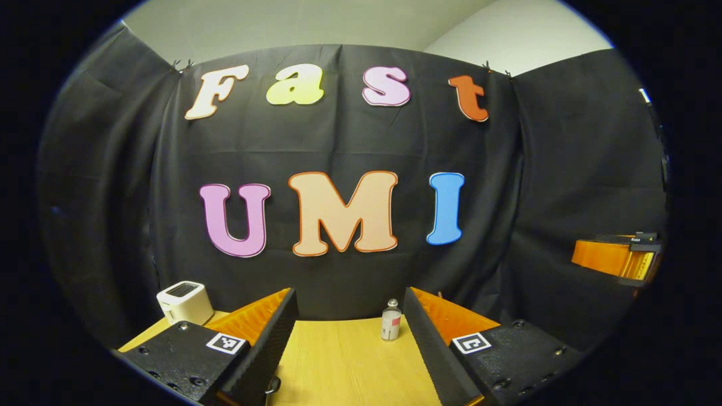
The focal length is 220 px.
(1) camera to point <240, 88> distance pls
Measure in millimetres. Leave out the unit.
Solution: 683
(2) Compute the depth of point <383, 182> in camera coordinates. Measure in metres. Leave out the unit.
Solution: 0.734
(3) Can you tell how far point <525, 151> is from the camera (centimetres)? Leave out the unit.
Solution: 79.5
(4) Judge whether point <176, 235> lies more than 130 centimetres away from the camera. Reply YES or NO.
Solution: NO.
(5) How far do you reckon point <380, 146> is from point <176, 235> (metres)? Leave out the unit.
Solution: 0.945
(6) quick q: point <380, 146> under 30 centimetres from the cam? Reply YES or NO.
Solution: NO.
